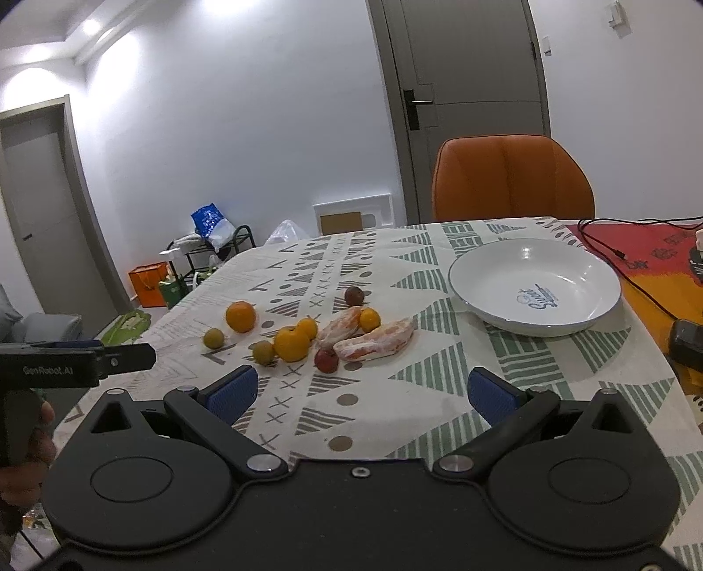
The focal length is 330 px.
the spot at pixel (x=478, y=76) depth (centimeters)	140
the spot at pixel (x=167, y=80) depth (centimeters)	160
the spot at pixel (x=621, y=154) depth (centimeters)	85
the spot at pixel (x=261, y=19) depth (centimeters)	138
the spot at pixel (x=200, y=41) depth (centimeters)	146
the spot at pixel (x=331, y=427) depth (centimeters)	25
